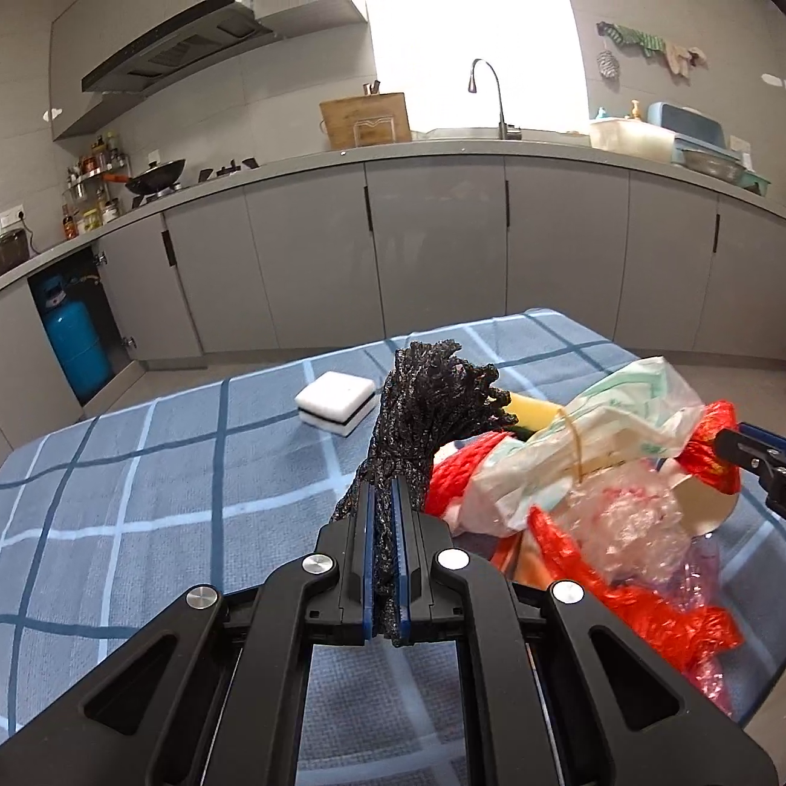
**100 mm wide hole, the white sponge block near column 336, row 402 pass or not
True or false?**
True.

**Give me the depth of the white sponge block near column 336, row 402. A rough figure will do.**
Looks like 32 cm.

